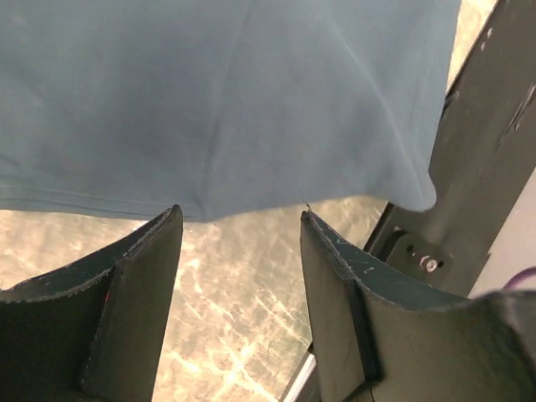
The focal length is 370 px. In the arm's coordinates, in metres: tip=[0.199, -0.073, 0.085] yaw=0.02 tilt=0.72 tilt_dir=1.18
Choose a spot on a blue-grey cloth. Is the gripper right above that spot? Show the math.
Blue-grey cloth: pixel (219, 79)
Spot straight below the gripper: (201, 174)
Error right in the picture ≈ 0.012 m
Error up in the picture ≈ 0.055 m
Picture right, in the arm's axes = (cos(yaw), sin(yaw)) = (cos(0.02), sin(0.02)) = (1.000, 0.020)
Picture up, in the arm's axes = (-sin(yaw), cos(yaw)) = (-0.020, 1.000)
Move = error right * picture right + error up * picture up = 0.012 * (1.000, 0.020) + 0.055 * (-0.020, 1.000) = (0.011, 0.055) m
New position = tip + move = (0.199, -0.073) + (0.011, 0.055) = (0.210, -0.018) m
Distance to move = sqrt(0.011^2 + 0.055^2) = 0.056 m
Lined up (within 0.02 m)? 0.056 >= 0.02, so no
